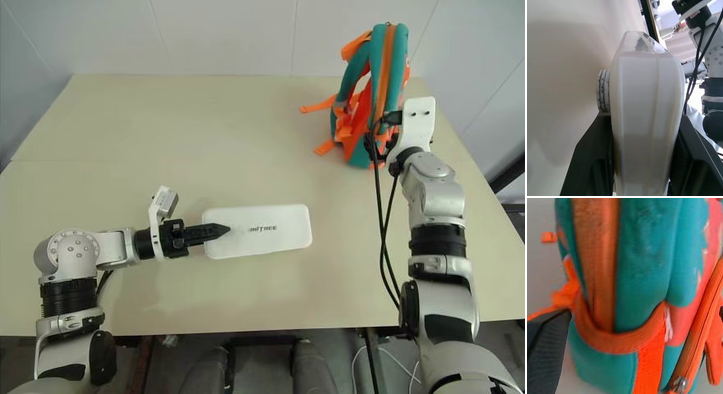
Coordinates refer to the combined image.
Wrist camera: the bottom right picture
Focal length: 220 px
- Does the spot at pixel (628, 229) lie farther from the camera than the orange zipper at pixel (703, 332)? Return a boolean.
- False
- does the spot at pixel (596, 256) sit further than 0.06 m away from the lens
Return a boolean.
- True
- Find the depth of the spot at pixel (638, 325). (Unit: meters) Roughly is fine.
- Roughly 0.10 m.
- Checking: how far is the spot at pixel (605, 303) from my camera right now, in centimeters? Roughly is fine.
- Roughly 9 cm.
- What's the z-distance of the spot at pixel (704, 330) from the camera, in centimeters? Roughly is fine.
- Roughly 14 cm.
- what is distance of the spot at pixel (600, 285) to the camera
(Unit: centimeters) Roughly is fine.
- Roughly 9 cm.
